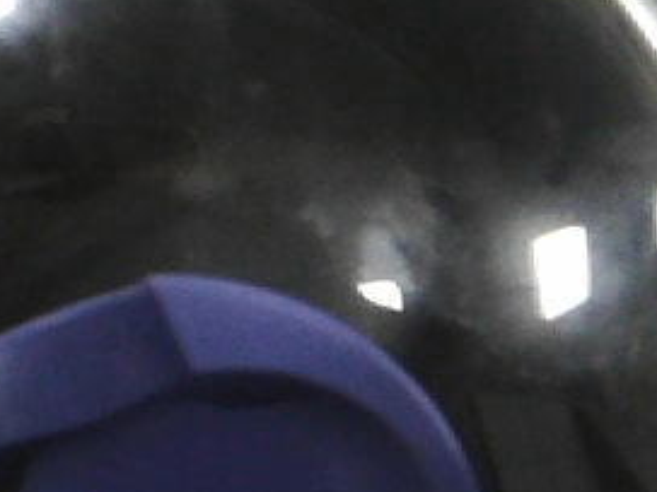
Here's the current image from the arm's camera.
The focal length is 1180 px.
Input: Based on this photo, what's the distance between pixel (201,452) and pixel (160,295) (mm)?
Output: The straight-line distance between pixel (201,452) and pixel (160,295) is 13 millimetres.
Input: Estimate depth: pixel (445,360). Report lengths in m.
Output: From the viewpoint of this photo, pixel (445,360) is 0.202 metres away.
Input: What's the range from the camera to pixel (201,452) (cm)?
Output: The depth of pixel (201,452) is 9.2 centimetres.
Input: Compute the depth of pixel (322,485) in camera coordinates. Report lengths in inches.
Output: Pixel (322,485) sits 3.7 inches from the camera.
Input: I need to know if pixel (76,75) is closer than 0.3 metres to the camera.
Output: yes
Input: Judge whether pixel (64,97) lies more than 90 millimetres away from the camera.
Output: yes
